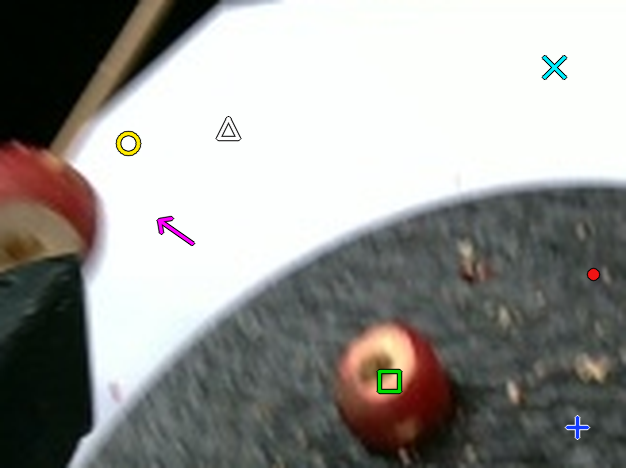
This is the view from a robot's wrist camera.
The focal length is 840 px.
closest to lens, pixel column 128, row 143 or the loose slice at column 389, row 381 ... The loose slice at column 389, row 381.
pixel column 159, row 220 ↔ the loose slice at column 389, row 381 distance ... 8.8 inches.
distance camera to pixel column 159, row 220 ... 15.7 inches.
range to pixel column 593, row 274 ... 8.3 inches.
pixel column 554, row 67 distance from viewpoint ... 12.9 inches.
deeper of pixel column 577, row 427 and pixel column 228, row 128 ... Pixel column 228, row 128.
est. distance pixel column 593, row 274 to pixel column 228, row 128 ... 10.7 inches.
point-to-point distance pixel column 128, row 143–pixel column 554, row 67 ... 10.8 inches.
